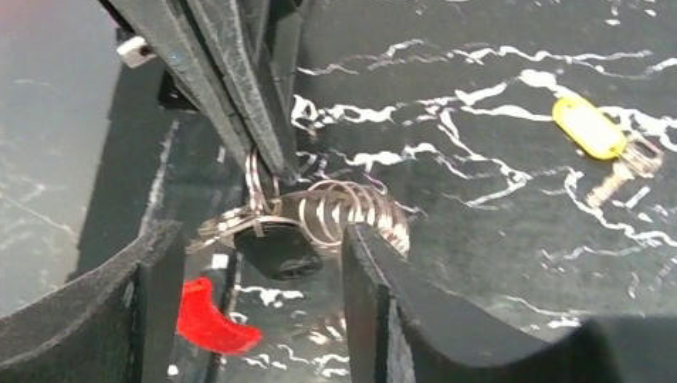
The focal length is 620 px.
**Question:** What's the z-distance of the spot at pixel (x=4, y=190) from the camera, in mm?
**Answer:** 468 mm

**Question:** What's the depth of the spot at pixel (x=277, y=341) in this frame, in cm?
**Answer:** 38.0 cm

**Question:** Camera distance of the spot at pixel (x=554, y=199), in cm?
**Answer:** 37.8 cm

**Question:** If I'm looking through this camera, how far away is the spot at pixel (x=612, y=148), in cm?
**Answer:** 37.5 cm

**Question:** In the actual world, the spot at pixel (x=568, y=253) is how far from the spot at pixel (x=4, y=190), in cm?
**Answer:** 41.0 cm

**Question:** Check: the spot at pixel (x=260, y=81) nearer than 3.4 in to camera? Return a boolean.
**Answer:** false

